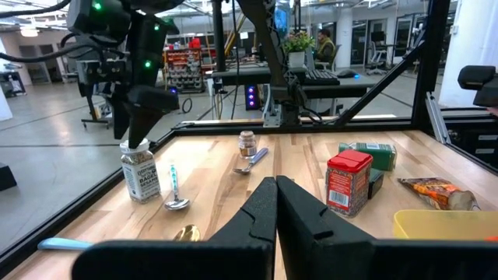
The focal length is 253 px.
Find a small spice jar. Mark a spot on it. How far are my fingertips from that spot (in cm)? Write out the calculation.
Where the fingertips would meet: at (274, 186), depth ≈ 11.0 cm
Small spice jar: at (141, 178), depth ≈ 43.4 cm
Ahead = object depth − fingertip depth = 43.4 − 11.0 = 32.4 cm
Right of the fingertips ≈ -20.0 cm
Down from the fingertips ≈ 4.3 cm
Distance = √(ahead² + right² + down²) = √(32.4² + (-20.0)² + 4.3²) = 38.3 cm
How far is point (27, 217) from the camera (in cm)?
192.3
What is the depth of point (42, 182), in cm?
243.0
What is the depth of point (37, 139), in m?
3.758
